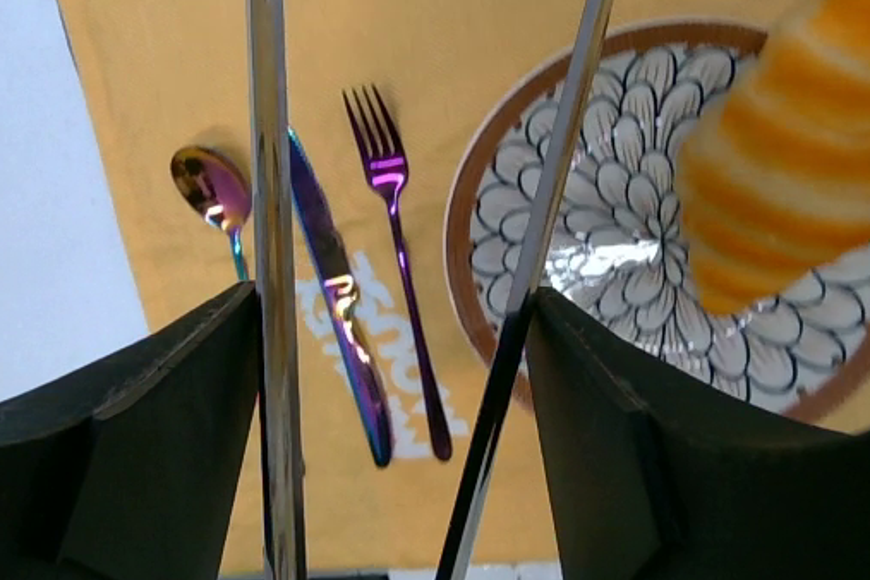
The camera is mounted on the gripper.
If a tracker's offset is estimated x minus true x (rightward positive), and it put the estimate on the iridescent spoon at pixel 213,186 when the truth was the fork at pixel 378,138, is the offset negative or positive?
Negative
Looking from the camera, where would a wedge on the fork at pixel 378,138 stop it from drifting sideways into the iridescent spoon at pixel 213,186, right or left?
Left
